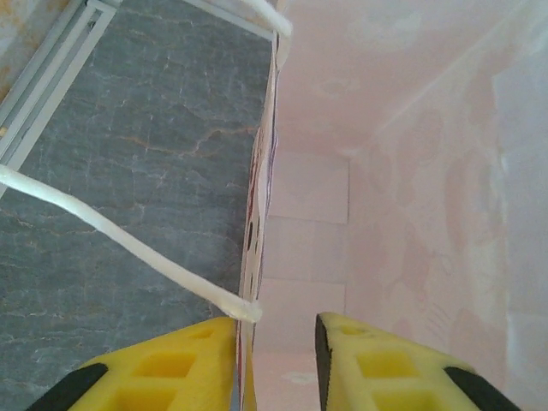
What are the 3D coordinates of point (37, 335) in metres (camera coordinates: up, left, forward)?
(-0.118, 0.212, 0.304)

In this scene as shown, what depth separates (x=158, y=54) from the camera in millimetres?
372

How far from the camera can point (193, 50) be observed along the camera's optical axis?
1.242ft

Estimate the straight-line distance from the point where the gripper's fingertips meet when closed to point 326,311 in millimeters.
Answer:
270

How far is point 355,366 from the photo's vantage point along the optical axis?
2.50 inches

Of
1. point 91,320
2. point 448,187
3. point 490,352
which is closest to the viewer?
point 490,352

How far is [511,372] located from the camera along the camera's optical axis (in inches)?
5.80

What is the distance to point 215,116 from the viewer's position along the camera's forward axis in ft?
1.207

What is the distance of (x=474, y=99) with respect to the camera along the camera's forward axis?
7.47 inches

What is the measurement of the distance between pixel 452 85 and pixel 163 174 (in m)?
0.267

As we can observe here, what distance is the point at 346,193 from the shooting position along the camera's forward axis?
1.229 feet

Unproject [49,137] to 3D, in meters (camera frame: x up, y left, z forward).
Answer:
(0.070, 0.223, 0.338)

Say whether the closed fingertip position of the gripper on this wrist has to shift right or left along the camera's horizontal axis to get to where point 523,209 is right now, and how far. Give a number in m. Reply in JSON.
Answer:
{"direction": "right", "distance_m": 0.112}

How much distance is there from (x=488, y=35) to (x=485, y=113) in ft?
0.136

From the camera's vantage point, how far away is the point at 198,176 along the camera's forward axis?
0.353 metres

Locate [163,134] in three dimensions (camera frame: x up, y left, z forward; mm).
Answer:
(77, 112, 356)

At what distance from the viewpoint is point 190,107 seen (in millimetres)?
366

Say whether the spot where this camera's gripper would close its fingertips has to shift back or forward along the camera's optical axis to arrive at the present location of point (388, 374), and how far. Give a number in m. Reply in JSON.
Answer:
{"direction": "back", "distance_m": 0.023}

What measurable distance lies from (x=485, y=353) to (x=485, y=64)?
0.498 ft

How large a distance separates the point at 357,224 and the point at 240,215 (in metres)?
0.122

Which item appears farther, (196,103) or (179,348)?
(196,103)

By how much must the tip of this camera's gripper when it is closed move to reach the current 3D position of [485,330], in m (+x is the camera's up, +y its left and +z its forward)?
(-0.027, -0.106, 0.072)

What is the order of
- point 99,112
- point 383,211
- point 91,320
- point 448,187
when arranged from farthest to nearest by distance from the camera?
point 99,112 → point 91,320 → point 383,211 → point 448,187

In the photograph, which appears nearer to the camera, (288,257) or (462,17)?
(462,17)

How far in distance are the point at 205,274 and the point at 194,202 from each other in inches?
2.92

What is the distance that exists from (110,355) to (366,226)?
0.286 meters

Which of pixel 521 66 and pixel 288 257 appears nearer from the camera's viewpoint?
pixel 521 66
